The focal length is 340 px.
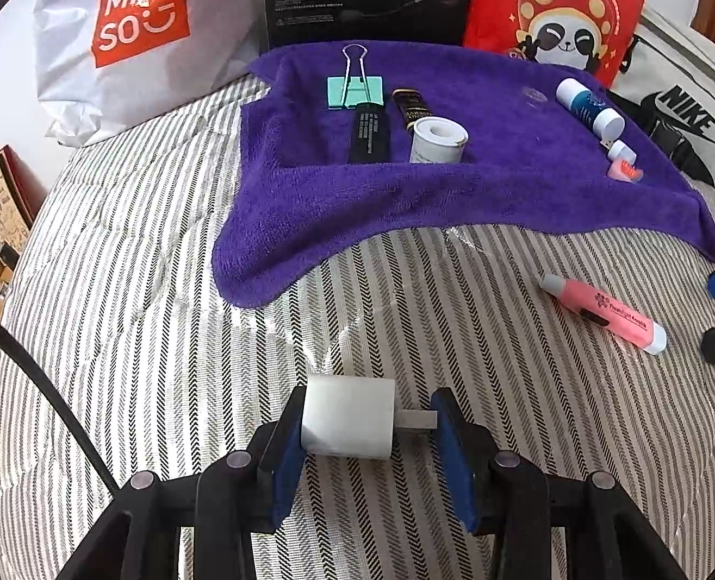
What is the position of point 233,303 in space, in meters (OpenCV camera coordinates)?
(-0.055, 0.006, 0.141)

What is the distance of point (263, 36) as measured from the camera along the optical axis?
0.842 ft

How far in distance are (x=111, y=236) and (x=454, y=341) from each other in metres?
0.213

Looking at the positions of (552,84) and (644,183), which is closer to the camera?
(644,183)

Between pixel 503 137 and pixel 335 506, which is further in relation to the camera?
pixel 503 137

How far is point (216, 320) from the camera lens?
0.468 ft

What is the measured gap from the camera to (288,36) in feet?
0.853

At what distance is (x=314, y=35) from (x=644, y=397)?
0.395 meters

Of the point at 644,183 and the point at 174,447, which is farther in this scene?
the point at 644,183

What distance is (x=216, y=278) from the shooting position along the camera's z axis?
13.9 cm

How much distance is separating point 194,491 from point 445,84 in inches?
13.16

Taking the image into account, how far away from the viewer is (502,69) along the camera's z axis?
10.28 inches

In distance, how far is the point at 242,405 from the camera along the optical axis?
12.2 cm

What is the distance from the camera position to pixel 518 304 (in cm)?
14.8

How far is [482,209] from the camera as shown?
0.522ft

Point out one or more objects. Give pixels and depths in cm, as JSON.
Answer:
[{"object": "purple towel", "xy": [431, 194], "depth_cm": 14.7}, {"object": "striped bed", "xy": [159, 346], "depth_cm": 13.4}, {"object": "white charger", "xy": [349, 416], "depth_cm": 9.6}]

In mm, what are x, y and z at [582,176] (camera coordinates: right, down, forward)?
(124, -66, 147)

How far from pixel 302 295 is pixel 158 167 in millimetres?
166
